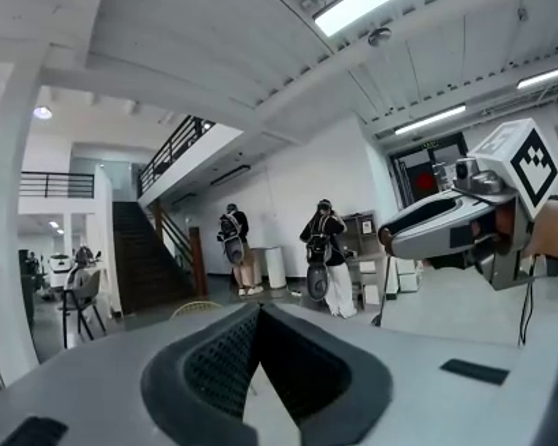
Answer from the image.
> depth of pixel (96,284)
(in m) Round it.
1.73
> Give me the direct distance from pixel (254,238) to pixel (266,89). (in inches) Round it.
113
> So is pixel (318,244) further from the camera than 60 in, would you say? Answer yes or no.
Yes.
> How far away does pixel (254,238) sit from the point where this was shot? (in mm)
4204
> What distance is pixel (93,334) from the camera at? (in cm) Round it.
169
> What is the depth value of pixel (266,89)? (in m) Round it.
2.02
